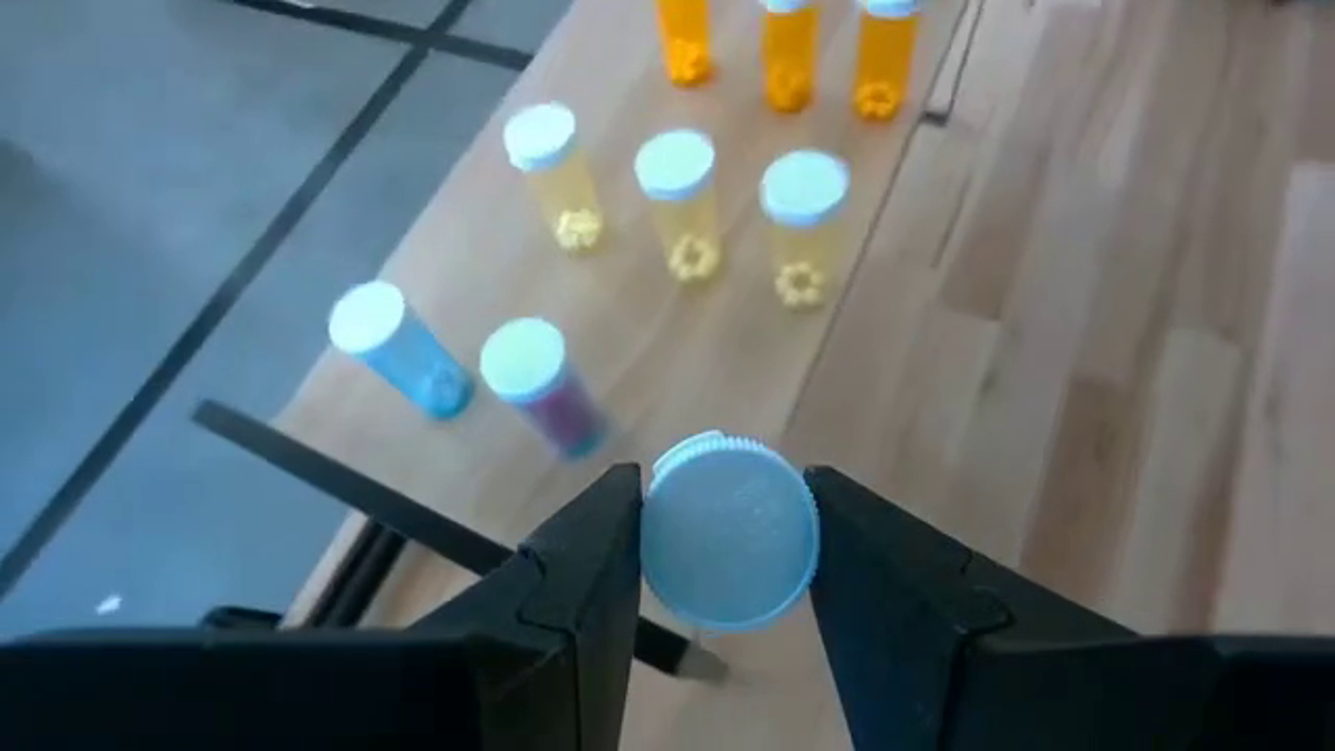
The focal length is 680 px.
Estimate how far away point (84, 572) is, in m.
1.39
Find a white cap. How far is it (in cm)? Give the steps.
Position in the image: (674, 159)
Edges: (635, 164), (712, 164)
Size in pixels = 712 - 635 = 77 px
True size ≈ 2.6 cm
Distance = focal length * true size / size in pixels = 680 * 2.6 / 77 = 23.0 cm
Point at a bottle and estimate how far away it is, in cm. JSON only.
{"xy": [545, 153], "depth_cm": 23.7}
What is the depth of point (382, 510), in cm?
21.6
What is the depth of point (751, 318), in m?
0.26
